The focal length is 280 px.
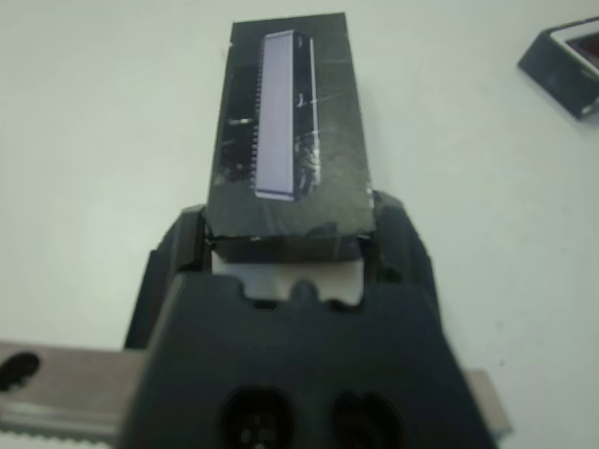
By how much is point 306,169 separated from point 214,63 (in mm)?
133

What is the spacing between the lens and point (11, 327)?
0.10 metres

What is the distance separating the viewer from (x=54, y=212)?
13.0 cm

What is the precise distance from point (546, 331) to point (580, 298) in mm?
22

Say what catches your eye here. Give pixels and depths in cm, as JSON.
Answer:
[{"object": "flat black rectangular lid", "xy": [288, 178], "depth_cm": 9.4}]

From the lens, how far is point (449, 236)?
0.12 metres

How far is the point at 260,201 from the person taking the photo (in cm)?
9.1

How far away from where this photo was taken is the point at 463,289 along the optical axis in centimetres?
11.3

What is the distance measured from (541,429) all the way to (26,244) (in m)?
0.21

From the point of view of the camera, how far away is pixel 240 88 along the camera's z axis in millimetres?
114

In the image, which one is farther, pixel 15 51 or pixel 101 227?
pixel 15 51

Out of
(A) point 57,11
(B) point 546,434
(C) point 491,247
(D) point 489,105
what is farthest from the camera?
(A) point 57,11

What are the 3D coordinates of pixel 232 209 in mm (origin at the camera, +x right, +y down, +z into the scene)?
(-22, -5, 90)

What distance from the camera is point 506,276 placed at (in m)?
0.12

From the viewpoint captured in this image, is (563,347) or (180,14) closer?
(563,347)

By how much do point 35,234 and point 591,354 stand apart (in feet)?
0.76

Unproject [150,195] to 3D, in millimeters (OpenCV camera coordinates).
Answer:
(-73, -14, 134)

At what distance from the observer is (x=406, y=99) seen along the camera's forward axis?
6.48 inches
